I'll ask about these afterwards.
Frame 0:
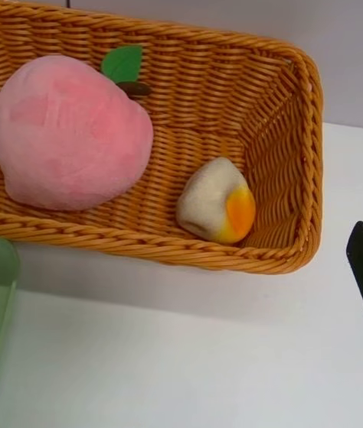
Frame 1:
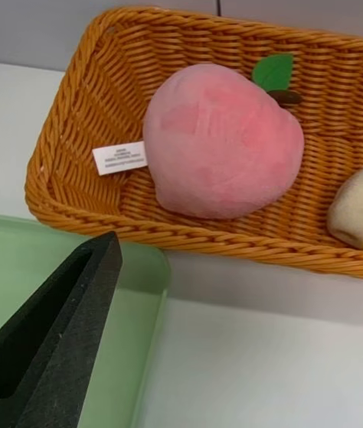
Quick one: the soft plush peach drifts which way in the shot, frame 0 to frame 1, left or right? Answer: Right
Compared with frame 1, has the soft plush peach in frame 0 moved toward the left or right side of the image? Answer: Left
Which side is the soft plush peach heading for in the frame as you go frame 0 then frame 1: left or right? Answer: Right
